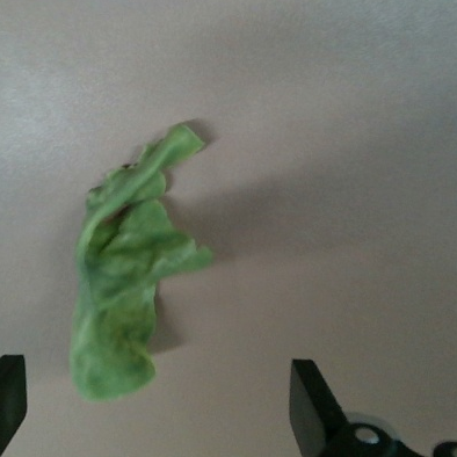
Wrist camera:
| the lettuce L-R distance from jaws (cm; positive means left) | +1.6 |
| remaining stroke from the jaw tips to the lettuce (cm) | 4.7 |
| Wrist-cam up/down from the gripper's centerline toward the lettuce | up |
